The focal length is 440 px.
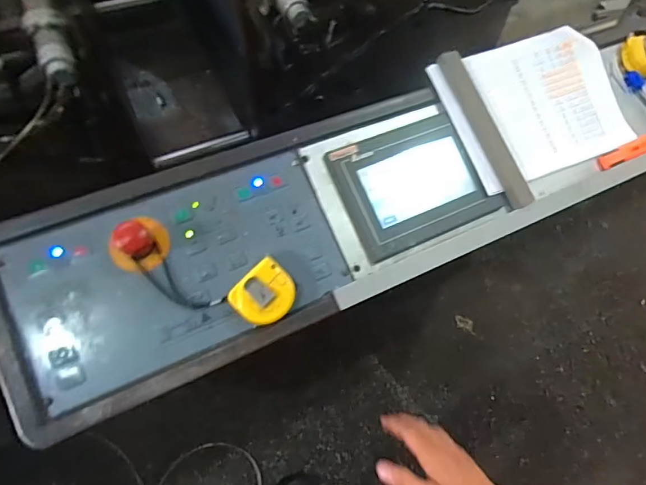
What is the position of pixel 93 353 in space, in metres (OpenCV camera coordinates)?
(-0.253, 0.123, 0.509)

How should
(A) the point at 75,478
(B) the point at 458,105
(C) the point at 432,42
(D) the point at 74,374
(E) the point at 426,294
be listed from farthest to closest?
(E) the point at 426,294, (A) the point at 75,478, (C) the point at 432,42, (B) the point at 458,105, (D) the point at 74,374

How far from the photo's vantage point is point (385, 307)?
1.539 meters

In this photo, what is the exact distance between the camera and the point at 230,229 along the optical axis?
0.557m

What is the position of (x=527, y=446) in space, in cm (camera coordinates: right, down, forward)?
(63.3, 63.1, 132.9)

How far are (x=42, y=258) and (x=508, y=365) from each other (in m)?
1.394

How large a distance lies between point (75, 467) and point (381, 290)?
121.7cm

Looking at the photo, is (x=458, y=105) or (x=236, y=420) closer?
(x=458, y=105)

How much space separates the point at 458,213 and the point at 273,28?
418mm

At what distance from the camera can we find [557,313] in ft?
5.067

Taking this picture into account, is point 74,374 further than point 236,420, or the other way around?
point 236,420

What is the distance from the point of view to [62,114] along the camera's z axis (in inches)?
28.24

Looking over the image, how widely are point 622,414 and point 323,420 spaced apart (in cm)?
97.1

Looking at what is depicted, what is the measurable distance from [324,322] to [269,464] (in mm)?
449

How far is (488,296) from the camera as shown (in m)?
1.571

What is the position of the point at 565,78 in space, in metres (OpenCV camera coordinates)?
(0.384, -0.260, 0.677)

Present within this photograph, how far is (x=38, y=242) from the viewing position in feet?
1.676

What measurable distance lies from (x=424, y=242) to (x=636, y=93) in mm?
472

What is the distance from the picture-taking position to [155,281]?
52.9 cm

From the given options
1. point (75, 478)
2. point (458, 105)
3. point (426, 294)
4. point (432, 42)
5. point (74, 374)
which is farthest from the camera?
point (426, 294)

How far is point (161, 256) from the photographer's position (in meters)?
0.535

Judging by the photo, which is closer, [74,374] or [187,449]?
[74,374]

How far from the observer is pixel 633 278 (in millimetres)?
1622
